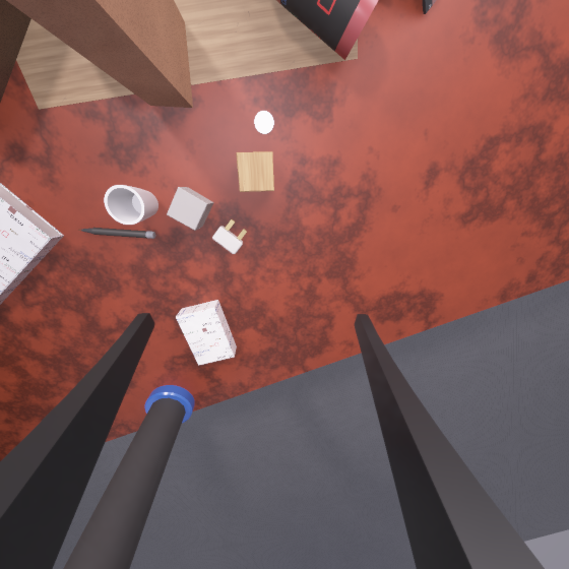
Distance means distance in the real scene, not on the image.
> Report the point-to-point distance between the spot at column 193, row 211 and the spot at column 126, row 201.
approx. 9.9 cm
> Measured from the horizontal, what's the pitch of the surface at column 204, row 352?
approx. 0 deg
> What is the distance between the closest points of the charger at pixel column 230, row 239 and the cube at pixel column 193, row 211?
approx. 2.1 cm
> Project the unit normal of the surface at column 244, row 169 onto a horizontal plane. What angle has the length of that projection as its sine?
approx. 0 deg
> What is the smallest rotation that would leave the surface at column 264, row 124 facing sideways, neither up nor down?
approx. 90 deg
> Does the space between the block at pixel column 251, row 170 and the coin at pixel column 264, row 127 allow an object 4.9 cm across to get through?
nope
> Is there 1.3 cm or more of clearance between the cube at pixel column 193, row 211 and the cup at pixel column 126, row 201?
yep
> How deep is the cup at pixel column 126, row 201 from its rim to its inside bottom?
approx. 4.7 cm
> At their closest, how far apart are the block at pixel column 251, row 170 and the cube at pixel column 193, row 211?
approx. 4.5 cm
